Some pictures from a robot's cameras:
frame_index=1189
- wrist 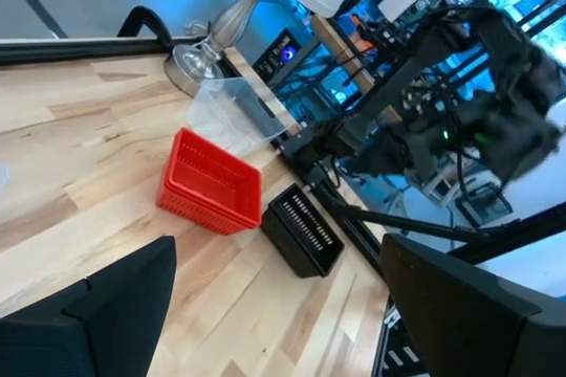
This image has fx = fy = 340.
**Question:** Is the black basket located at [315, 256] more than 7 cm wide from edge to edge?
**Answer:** Yes

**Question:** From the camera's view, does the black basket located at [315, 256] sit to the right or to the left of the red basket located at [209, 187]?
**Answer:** right

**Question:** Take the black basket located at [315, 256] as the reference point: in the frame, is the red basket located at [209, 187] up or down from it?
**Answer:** up

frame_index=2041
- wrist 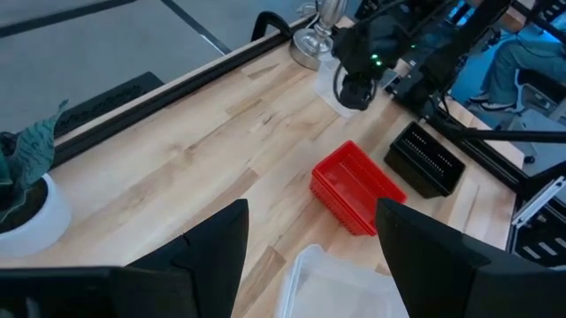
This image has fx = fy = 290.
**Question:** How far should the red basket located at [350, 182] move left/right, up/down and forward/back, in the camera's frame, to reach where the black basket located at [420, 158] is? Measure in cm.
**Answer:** right 16.5, up 4.9, forward 5.0

